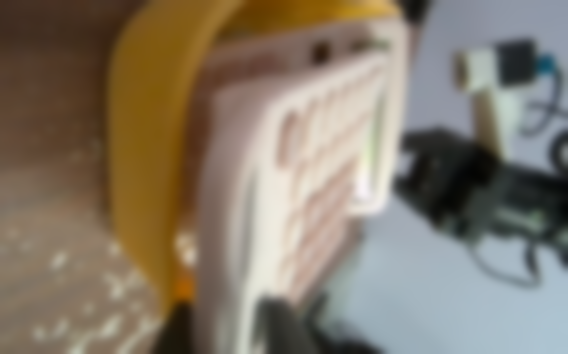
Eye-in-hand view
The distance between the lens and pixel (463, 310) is 0.77 metres.
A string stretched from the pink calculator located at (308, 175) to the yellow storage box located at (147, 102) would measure 0.06 metres.
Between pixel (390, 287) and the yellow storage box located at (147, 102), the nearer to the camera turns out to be the yellow storage box located at (147, 102).
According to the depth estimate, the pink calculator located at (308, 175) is 0.10 metres from the camera.
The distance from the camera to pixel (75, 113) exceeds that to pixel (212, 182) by 0.06 metres.
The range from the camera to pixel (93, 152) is 0.14 metres.
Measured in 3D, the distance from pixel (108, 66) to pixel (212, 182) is 0.10 metres.
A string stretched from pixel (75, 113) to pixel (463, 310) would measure 0.83 metres.
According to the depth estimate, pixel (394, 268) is 0.81 metres from the camera.
